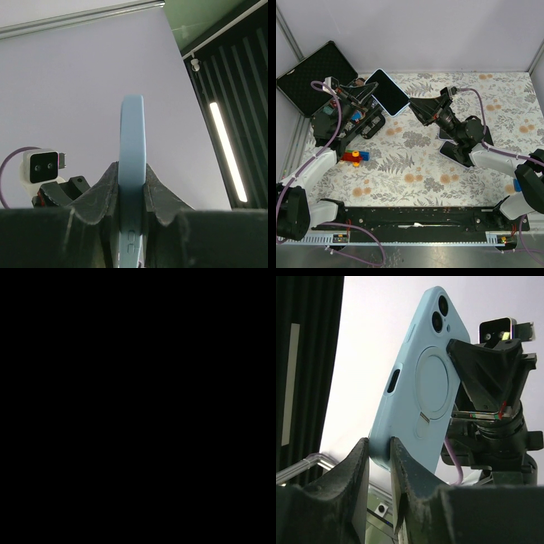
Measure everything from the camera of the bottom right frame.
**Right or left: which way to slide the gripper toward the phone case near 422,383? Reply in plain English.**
Relative to the end effector, the phone case near 422,383 falls on the right.

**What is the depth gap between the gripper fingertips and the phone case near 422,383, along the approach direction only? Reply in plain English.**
The gripper's remaining advance to be level with the phone case near 422,383 is 4.9 centimeters.

